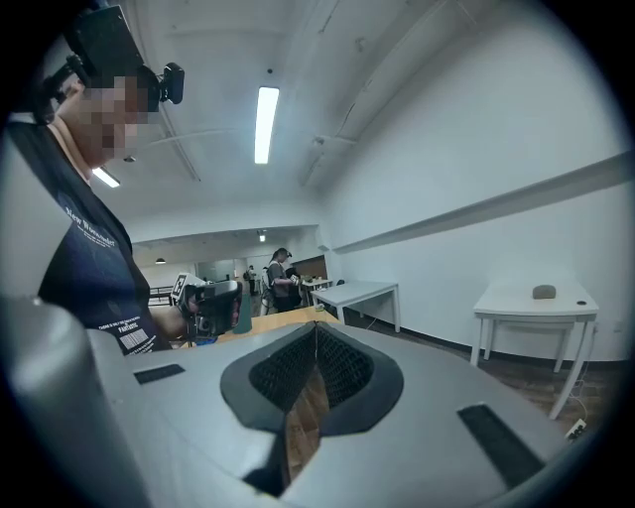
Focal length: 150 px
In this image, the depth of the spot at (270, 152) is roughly 2460 millimeters.
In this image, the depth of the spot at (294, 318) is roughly 1352 millimeters.
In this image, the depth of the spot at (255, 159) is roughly 2009 millimeters.
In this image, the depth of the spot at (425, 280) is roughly 1638 millimeters.
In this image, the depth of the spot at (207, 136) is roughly 1756 millimeters.
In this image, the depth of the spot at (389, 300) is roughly 2224 millimeters.
